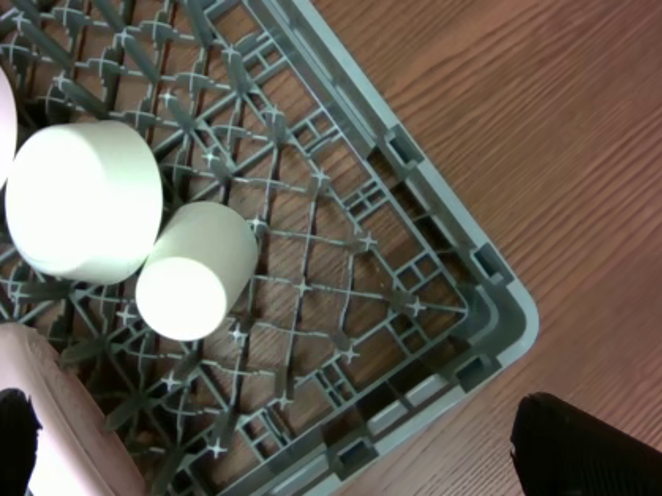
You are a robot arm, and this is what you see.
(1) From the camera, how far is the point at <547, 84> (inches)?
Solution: 17.7 in
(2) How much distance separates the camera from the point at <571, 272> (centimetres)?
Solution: 44.7 cm
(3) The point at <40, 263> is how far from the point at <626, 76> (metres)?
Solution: 0.486 m
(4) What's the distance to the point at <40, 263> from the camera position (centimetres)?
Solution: 31.8 cm
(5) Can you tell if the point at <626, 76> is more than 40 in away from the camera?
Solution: No
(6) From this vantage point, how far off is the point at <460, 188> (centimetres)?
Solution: 44.1 cm
